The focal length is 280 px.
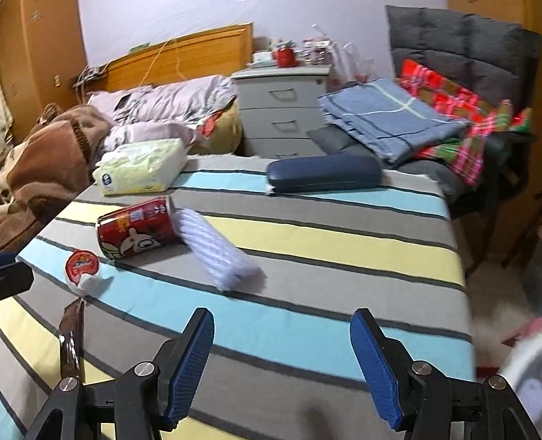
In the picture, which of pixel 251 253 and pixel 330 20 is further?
pixel 330 20

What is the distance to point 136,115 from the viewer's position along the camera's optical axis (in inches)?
49.18

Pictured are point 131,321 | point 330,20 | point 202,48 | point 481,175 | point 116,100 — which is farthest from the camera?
point 116,100

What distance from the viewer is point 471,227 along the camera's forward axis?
908 millimetres

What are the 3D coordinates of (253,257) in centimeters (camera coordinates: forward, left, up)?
(25.6, 1.6, -3.5)

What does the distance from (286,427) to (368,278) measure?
0.447 feet

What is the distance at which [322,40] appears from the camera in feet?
3.908

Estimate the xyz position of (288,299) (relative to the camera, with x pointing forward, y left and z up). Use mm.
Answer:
(211, -14, -63)

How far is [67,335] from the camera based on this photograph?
187mm

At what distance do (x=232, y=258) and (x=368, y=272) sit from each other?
116mm

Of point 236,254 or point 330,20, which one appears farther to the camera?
point 330,20

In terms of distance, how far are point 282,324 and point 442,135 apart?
0.522m

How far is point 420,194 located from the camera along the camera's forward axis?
1.035ft

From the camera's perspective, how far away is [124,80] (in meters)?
1.523

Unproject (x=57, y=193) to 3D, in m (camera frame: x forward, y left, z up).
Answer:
(0.572, 0.567, 0.084)

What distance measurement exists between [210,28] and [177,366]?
1750 mm

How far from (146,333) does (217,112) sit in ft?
3.552

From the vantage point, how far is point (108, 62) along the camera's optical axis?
1.568m

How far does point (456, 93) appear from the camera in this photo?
555 millimetres

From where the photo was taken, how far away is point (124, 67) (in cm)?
148.0

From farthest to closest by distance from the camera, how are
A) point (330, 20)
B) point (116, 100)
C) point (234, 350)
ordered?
point (116, 100) > point (330, 20) > point (234, 350)

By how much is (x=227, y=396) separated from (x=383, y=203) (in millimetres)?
260

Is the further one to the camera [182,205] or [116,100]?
[116,100]
